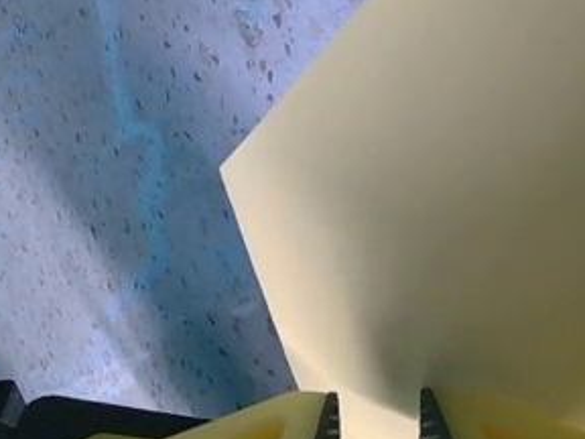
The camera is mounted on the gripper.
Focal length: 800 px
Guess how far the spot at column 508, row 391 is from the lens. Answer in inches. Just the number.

3.7

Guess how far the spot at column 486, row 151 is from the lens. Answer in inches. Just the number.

3.3

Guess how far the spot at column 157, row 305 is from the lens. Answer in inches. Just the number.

8.2

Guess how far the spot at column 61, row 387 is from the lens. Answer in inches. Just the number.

12.6

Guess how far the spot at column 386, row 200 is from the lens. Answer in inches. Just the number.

3.9

